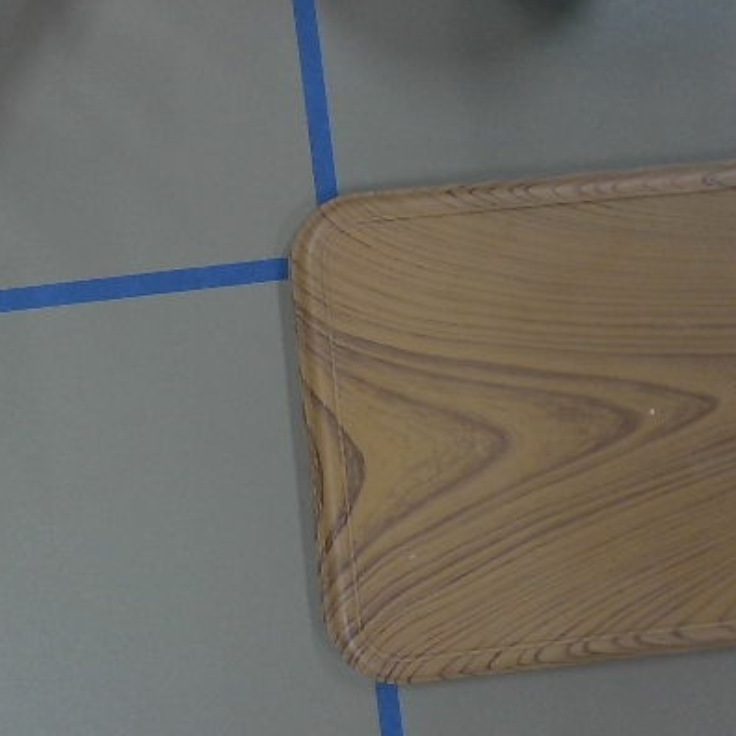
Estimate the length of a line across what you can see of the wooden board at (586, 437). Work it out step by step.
Actual size ~ 21.3 cm
Opposite edges: (564, 179), (606, 656)
Size in the image = sqrt((606 - 564)**2 + (656 - 179)**2) = 479 px
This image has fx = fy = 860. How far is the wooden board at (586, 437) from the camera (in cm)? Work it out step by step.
Distance = focal length * actual size / size in the image = 860 * 21.3 / 479 = 38.2 cm
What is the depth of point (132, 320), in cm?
39.1
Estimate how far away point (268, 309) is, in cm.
39.2
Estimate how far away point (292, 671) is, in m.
0.388
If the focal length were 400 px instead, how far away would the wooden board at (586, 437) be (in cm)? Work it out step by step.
Distance = focal length * actual size / size in the image = 400 * 21.3 / 479 = 17.8 cm
